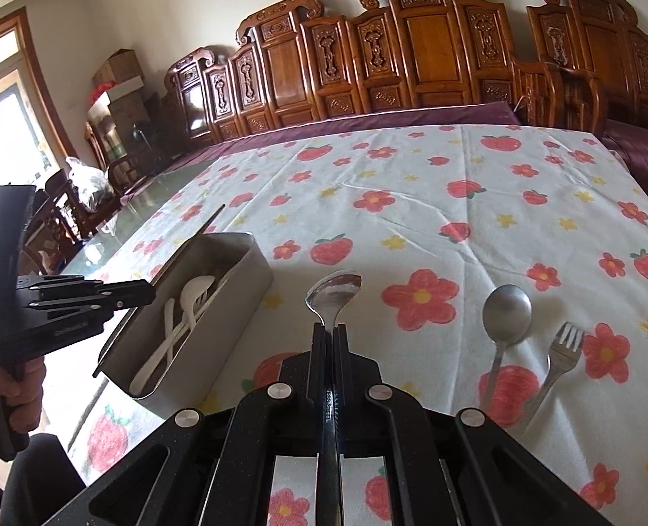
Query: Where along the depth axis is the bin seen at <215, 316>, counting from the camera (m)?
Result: 0.246m
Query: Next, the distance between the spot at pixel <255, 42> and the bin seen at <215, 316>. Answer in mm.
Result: 1531mm
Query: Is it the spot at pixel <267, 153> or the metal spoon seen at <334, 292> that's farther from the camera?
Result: the spot at pixel <267, 153>
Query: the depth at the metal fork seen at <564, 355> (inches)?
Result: 6.1in
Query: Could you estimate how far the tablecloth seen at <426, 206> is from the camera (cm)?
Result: 34.9cm
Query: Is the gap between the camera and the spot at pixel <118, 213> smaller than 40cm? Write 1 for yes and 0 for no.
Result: 0
